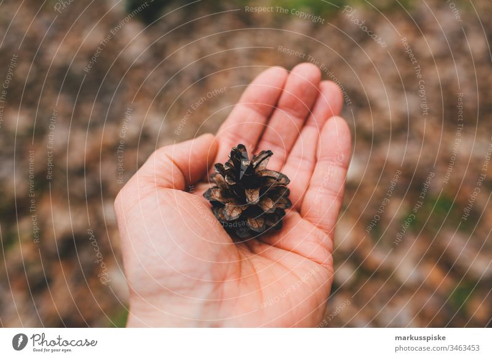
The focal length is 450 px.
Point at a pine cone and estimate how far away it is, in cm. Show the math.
Location: (248, 193)
Opposite edges: (233, 147), (261, 232)
Apparent size = √((261 − 233)² + (232 − 147)²) = 89 px
Real size ≈ 4.2 cm
Depth = focal length × real size / apparent size = 450 × 4.2 / 89 = 21.2 cm
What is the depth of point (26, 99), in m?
0.284
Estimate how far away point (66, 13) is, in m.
0.299
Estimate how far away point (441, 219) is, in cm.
26.6
